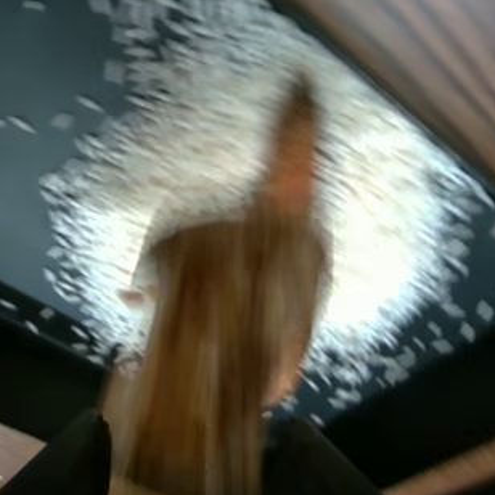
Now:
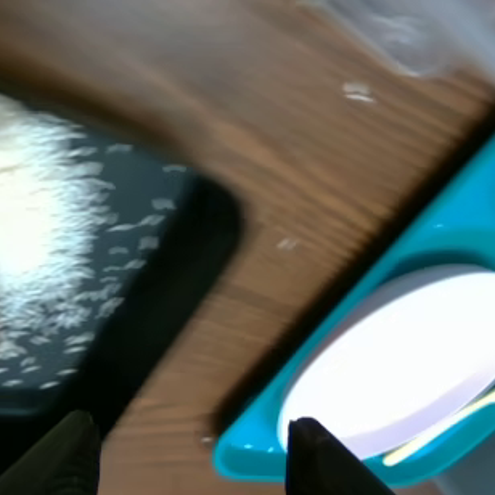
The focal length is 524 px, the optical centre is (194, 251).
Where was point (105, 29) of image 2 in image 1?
out of view
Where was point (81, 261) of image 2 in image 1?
[392, 327]
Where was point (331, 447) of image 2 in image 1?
on the gripper
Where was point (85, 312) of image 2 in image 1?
[366, 374]
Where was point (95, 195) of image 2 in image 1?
[443, 272]
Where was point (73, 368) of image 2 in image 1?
[323, 420]
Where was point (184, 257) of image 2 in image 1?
out of view
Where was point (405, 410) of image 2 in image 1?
out of view
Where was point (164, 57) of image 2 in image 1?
out of view
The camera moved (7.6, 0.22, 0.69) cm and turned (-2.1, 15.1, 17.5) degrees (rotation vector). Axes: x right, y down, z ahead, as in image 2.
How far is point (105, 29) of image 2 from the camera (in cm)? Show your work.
Same point in image 1: out of view, so can't triangulate
Depth by eye ≈ 17.1 cm
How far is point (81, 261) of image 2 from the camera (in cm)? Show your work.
Same point in image 1: (392, 327)
Lens distortion: small
With the camera's turn undone = (392, 327) rotated by (2.1, -15.1, -17.5) degrees = (257, 265)
Parallax in x = 257 − 81 = 176 px
Pixels from centre = 257 − 194 = 63 px
Depth = (focal length × move right − pixels from centre × move ahead) / parallax = (524 × 7.6 − 63 × 0.69) / 176 = (3982.4 − 43.47) / 176 = 3938.93 / 176 = 22.4 cm
